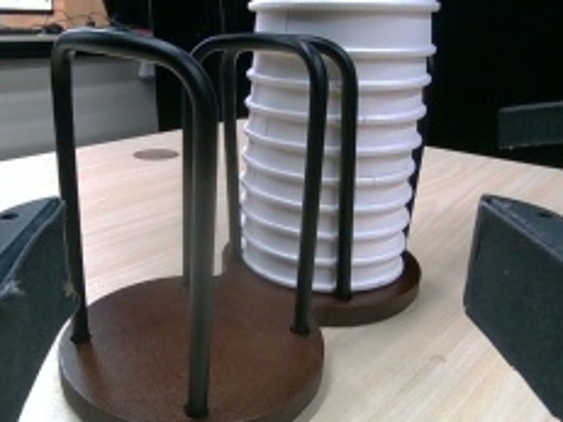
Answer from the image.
For my depth test, please say which of the spot at [164, 125] and the spot at [532, 403] is the farther object.
My answer is the spot at [164, 125].
For my depth test, please say which of the spot at [396, 223] and the spot at [110, 374] is the farther object.
My answer is the spot at [396, 223].
For my depth test, please say which of the spot at [349, 420] and the spot at [115, 150] is the farther object.
My answer is the spot at [115, 150].
What's the range from the camera to the spot at [298, 23]?
I'd say 22.6 centimeters.
Distance from the spot at [115, 150] to the spot at [532, 403]?
Approximately 46.2 centimeters.
